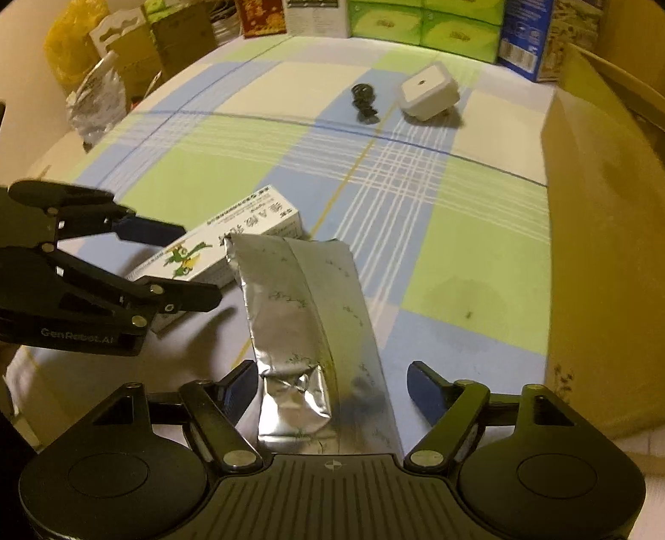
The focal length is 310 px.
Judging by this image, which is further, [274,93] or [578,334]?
[274,93]

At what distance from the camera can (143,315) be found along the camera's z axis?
12.6cm

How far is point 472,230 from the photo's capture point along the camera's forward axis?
22.2cm

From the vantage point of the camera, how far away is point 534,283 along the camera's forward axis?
0.634 ft

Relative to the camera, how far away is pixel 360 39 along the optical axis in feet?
1.547

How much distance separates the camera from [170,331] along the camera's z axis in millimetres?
191

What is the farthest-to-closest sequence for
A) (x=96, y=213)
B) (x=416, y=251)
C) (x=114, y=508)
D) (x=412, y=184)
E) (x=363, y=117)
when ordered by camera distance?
(x=363, y=117)
(x=412, y=184)
(x=416, y=251)
(x=96, y=213)
(x=114, y=508)

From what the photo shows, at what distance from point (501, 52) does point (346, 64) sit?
0.276 metres

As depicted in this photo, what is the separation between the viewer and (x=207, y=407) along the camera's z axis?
0.075m

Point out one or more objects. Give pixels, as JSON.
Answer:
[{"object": "foil pouch", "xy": [310, 319]}]

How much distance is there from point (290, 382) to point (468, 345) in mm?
116

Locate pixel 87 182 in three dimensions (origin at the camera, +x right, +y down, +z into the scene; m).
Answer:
(-0.309, -0.116, 0.307)

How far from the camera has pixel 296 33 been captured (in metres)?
0.500

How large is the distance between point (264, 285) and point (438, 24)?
1.752ft

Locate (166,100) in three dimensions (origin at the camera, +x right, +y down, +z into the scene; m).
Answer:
(-0.257, -0.270, 0.401)

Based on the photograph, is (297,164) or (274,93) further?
(274,93)

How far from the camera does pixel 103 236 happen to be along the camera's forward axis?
9.76 inches

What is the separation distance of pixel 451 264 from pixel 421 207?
55 millimetres
